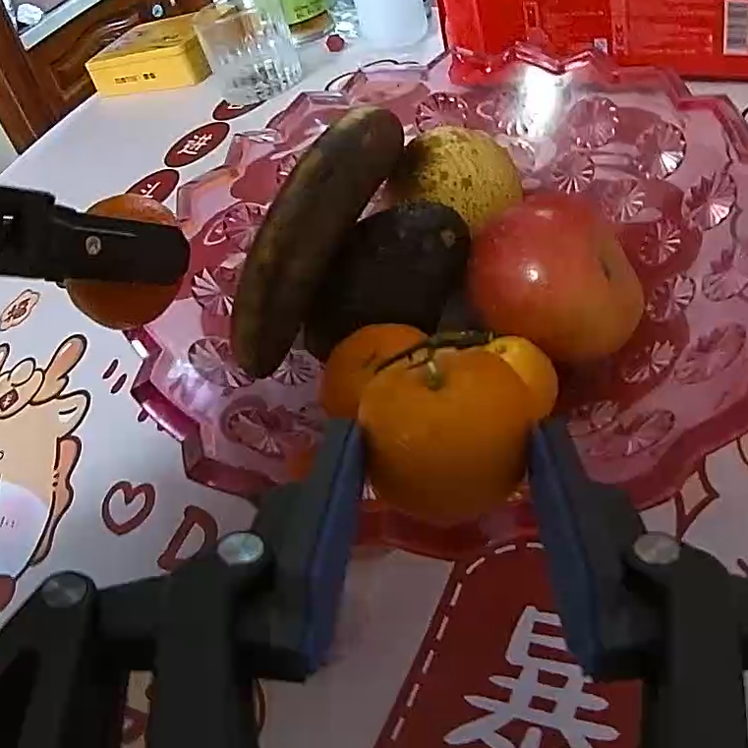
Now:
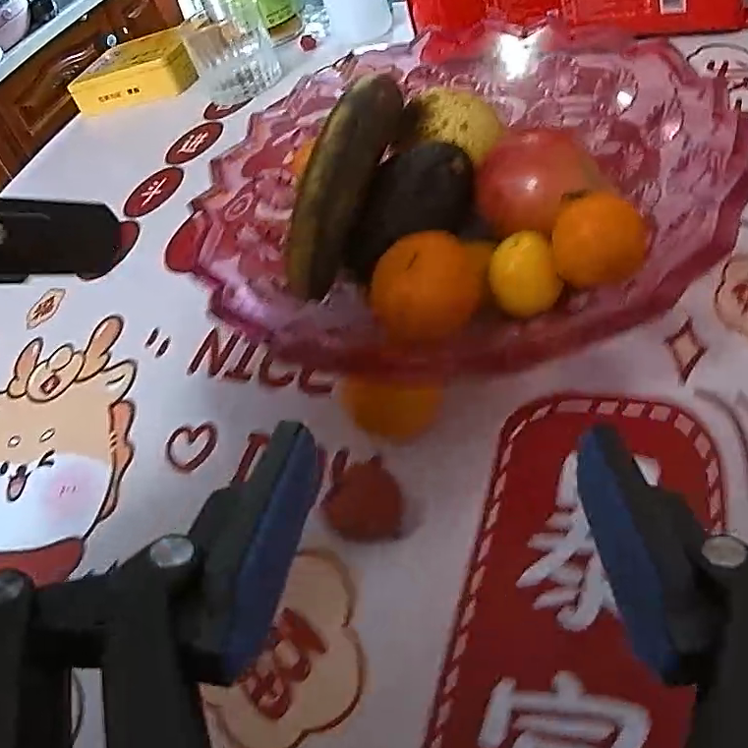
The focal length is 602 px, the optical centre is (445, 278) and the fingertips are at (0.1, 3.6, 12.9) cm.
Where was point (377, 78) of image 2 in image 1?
[373, 111]
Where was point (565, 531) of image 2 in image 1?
[506, 694]
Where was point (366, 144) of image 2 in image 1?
[337, 201]
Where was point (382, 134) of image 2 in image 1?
[364, 185]
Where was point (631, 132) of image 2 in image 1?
[672, 200]
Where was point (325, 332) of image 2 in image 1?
[273, 413]
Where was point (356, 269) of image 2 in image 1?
[313, 348]
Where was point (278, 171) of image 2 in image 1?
[257, 205]
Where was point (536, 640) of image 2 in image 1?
out of view
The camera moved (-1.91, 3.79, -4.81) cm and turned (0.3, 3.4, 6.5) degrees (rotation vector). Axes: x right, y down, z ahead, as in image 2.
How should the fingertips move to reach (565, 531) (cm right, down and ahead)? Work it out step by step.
Same point in image 1: (506, 694)
Lens distortion: too large to triangulate
Depth ≈ 20.9 cm
Right of the camera ≈ 4.5 cm
Down from the camera ≈ 9.5 cm
From the fingertips = (right, down, depth) − fingertips = (4.5, 9.5, 20.9) − (0.1, 3.6, 12.9) = (4.4, 5.9, 8.0) cm
Would the fingertips close on that exact spot? no
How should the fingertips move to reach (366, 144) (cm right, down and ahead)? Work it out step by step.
Same point in image 1: (337, 201)
Lens distortion: small
Corrected for the turn = (337, 201) rotated by (-0.3, -3.4, -6.5) degrees = (292, 218)
Shift in x = 292 − 366 = -74 px
Pixels from centre = 292 − 445 = -153 px
Depth = (focal length × move right − pixels from centre × move ahead) / shift = (602 × (-1.91) − (-153) × (-4.81)) / (-74) = (-1149.82 − 735.93) / (-74) = -1885.75 / (-74) = 25.5 cm
Right of the camera = (x − centre x) × depth / focal length = (366 − 445) × 25.5 / 602 = -3.3 cm
Down from the camera = (y − centre y) × depth / focal length = (144 − 278) × 25.5 / 602 = -5.7 cm
From the fingertips = (right, down, depth) − fingertips = (-3.3, -5.7, 25.5) − (0.1, 3.6, 12.9) = (-3.4, -9.3, 12.6) cm
Would the fingertips close on that exact spot? no
